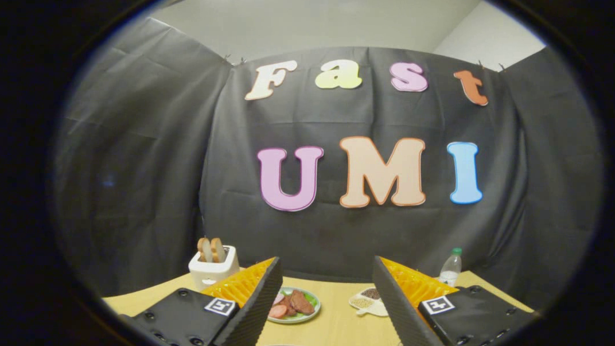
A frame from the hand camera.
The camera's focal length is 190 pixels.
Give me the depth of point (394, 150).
about 66.3 cm
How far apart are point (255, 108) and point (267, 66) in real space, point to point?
about 31.3 cm
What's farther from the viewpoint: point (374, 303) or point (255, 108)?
point (255, 108)
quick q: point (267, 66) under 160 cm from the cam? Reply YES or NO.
YES
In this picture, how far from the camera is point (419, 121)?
about 64.8 cm
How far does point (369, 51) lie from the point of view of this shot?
about 74.2 cm
